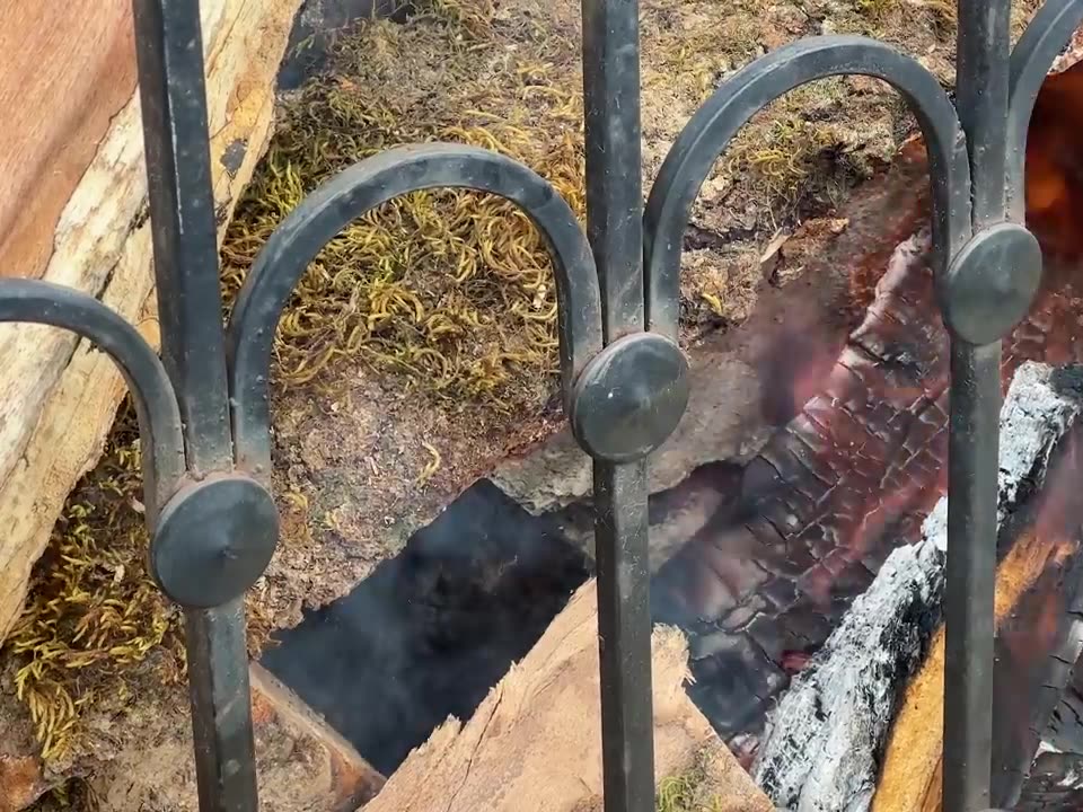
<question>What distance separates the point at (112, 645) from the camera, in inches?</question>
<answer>Approximately 24.3 in.</answer>
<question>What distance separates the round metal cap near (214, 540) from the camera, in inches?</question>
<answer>Approximately 19.9 in.</answer>
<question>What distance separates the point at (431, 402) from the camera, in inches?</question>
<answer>Approximately 25.3 in.</answer>
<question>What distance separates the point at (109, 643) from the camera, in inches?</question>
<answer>Approximately 24.3 in.</answer>
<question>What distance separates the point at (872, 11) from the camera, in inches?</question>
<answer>Approximately 27.0 in.</answer>
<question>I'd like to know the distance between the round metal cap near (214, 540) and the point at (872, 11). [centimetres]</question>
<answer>Approximately 30.1 cm.</answer>
